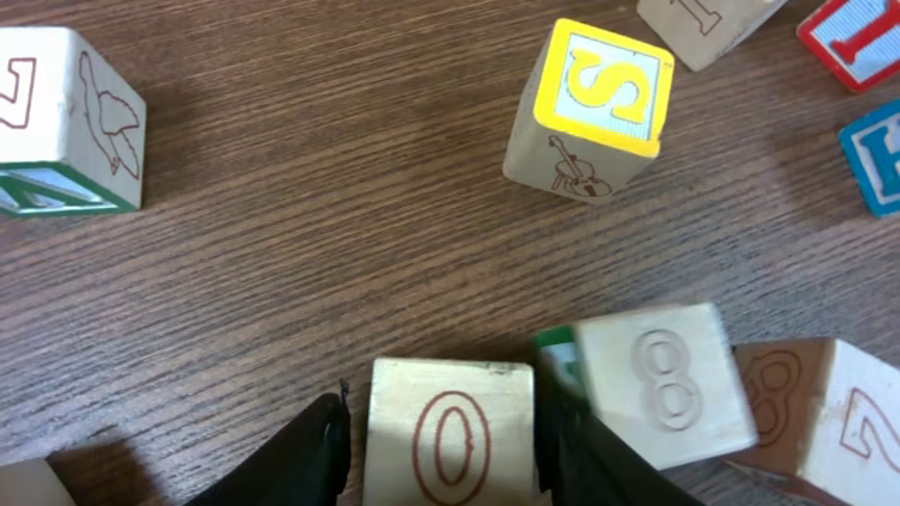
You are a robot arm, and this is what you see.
[INFO] shift to point the gripper at the block near (73, 111): 76 millimeters to the left; 58 millimeters up
[INFO] EE-frame vertical error the cube near (452, 408): 8 millimeters up
[INFO] the block near (73, 111) offset from the fingertips along pointing direction: 24 millimeters
